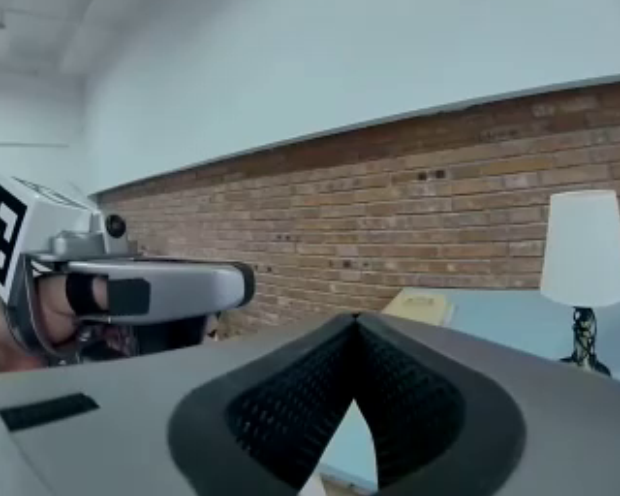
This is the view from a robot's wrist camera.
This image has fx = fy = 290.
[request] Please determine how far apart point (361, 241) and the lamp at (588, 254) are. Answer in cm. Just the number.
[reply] 94.3
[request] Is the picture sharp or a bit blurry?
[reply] It is a bit blurry, with soft detail throughout.
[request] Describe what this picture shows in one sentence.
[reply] A gripper's dark, textured jaws fill the foreground, with another handheld device at the left, a lamp on a light blue surface at the right, and a brick wall behind.
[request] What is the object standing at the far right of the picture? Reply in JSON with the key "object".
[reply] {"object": "table lamp"}
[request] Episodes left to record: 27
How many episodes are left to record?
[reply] 27 episodes
